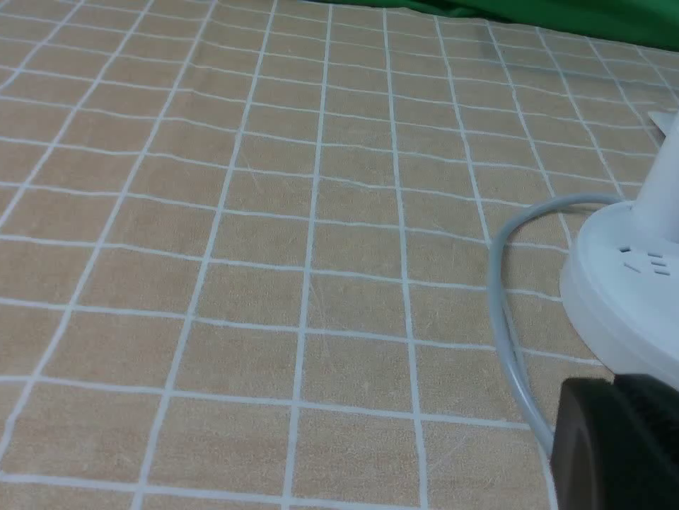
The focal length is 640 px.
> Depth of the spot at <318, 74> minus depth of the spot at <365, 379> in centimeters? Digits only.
22.4
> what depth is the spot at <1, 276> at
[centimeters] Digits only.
29.9
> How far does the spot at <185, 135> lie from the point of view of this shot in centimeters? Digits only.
40.8
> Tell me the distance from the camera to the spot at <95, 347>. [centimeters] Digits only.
27.3
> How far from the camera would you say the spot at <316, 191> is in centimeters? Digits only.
37.8
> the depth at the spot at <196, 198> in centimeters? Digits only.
35.9
